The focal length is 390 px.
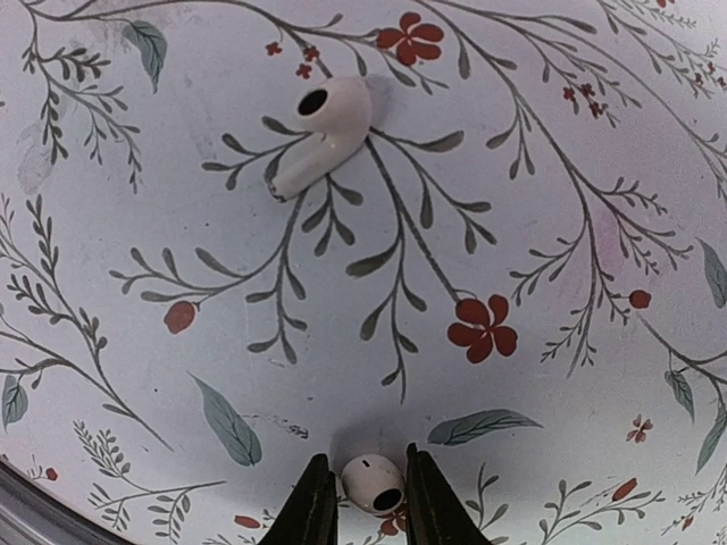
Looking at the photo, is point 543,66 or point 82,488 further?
point 82,488

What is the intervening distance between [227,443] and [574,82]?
5.36 inches

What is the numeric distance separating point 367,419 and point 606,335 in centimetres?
6.9

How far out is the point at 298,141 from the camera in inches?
3.41

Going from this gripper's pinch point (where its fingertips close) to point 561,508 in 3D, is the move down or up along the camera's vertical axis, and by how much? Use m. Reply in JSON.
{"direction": "down", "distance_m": 0.026}

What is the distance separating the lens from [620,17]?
7.9 centimetres

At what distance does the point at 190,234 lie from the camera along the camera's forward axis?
9.0cm

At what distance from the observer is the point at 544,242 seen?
8.9cm

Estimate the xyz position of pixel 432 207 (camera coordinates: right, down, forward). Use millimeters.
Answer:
(16, -15, 88)

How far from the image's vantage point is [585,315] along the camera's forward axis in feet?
0.298

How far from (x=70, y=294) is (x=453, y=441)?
0.391ft

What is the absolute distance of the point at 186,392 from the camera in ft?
0.316

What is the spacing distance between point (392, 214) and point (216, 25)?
0.225ft

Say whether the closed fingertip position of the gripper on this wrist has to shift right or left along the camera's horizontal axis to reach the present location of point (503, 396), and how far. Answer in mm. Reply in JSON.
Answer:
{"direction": "right", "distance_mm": 35}

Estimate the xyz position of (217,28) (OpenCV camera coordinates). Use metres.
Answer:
(-0.038, -0.063, 0.083)

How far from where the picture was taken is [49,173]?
0.291 feet

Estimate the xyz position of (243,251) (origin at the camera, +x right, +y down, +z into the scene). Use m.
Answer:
(-0.029, -0.005, 0.091)

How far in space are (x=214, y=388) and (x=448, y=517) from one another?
6.7 centimetres

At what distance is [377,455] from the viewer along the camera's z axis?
0.097 metres

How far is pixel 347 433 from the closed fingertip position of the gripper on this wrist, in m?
0.012

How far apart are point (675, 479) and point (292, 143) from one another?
0.173 meters

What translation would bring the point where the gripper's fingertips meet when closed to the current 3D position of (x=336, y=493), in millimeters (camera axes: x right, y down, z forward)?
(-9, 11, 4)

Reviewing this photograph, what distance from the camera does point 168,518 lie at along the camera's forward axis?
0.104 metres
